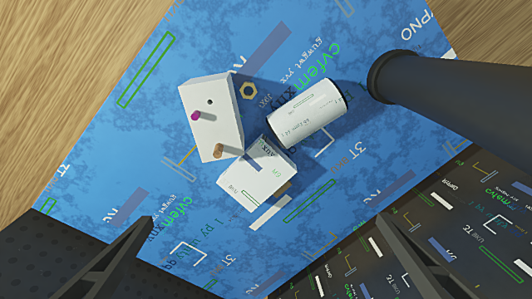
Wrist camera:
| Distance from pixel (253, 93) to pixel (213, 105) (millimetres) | 87 |
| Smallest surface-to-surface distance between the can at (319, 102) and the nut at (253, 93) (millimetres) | 37 |
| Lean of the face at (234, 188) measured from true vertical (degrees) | 79 |
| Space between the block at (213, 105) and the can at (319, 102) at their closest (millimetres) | 42 |
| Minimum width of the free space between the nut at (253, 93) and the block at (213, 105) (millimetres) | 9 |
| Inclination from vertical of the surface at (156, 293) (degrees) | 0 |
